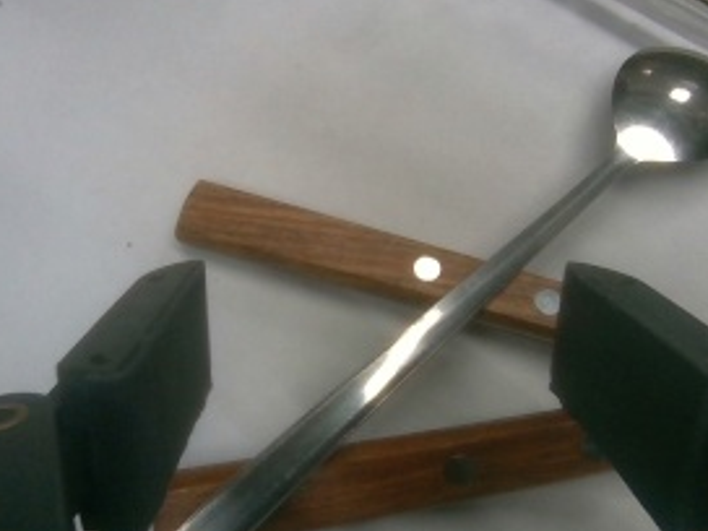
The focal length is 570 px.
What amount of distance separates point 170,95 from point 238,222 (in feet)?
0.17

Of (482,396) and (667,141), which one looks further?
(667,141)

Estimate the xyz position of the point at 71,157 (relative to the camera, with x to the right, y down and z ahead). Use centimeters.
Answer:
(-7.9, -3.0, 15.4)

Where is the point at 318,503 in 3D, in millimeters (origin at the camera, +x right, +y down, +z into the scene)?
(-7, 47, 111)

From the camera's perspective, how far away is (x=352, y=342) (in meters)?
0.14

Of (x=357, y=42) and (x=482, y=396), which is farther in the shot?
(x=357, y=42)

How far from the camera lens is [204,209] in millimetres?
137

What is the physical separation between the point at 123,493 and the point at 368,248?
0.258ft

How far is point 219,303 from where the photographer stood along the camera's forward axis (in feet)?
0.46

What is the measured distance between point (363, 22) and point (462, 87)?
0.122 feet

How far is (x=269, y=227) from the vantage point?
0.14m

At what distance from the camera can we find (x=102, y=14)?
173mm

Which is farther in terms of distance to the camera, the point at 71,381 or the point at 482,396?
the point at 482,396

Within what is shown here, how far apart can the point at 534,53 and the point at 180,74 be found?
104mm

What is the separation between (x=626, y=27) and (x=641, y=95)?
0.03 m

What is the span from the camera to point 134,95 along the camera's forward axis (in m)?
0.16

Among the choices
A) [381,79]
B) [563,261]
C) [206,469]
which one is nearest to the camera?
[206,469]

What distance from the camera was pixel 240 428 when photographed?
0.13 metres

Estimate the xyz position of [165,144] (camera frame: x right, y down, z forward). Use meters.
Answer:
(-0.053, -0.034, 0.156)

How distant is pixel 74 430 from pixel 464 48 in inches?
5.78

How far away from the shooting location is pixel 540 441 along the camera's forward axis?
0.11m

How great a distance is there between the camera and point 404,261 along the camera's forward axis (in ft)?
0.43

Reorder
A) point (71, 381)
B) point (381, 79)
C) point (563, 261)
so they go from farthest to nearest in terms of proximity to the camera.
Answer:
point (381, 79) > point (563, 261) > point (71, 381)
